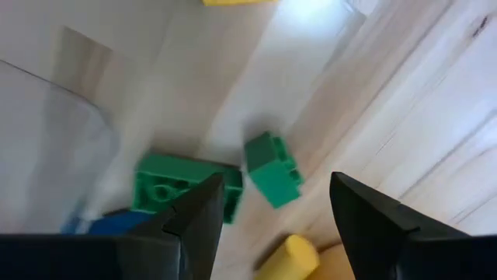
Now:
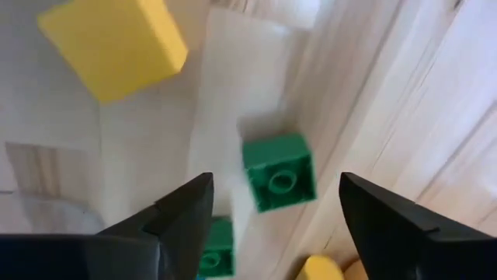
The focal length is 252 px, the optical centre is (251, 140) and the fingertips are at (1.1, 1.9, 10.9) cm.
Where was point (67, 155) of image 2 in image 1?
[118, 61]
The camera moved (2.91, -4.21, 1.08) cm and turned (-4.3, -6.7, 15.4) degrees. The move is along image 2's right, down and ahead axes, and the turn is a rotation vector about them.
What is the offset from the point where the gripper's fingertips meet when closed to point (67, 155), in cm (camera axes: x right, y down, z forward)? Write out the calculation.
In image 1: (118, 61)
Lens distortion: small
With the camera's turn undone = (118, 61) rotated by (4.3, 6.7, -15.4) degrees = (133, 78)
Disparity in y = 78 - 155 = -77 px
Pixels from centre = 78 - 140 = -62 px
Depth = (focal length * move down - pixels from centre * move ahead) / disparity = (252 * (-4.21) - (-62) * 1.08) / (-77) = (-1060.92 - (-66.96)) / (-77) = -993.96 / (-77) = 12.9 cm
Right of the camera ≈ -9.6 cm
Down from the camera ≈ 0.7 cm
Offset = (right, down, depth) - fingertips = (-9.6, 0.7, 12.9) - (1.1, 1.9, 10.9) = (-10.7, -1.2, 2.0) cm
Between the fingers? no
